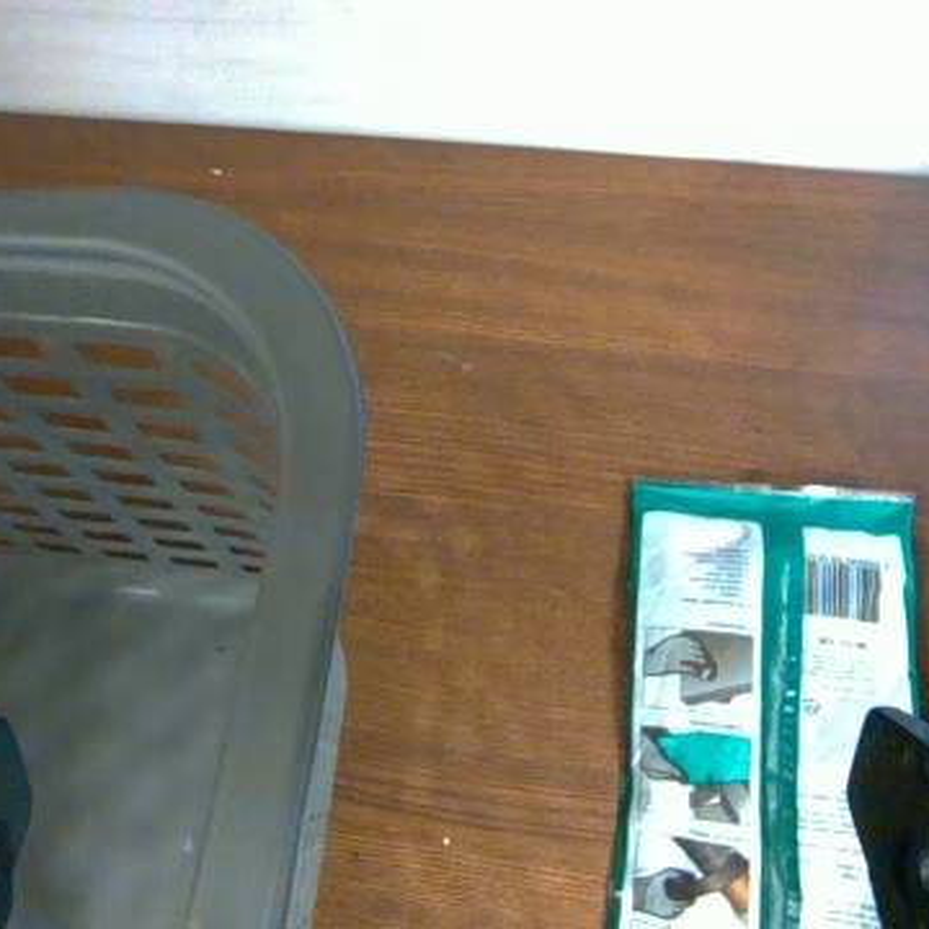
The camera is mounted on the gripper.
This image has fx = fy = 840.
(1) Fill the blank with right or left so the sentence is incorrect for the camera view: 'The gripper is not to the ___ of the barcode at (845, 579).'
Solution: Left.
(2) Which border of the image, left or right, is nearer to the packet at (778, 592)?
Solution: Right.
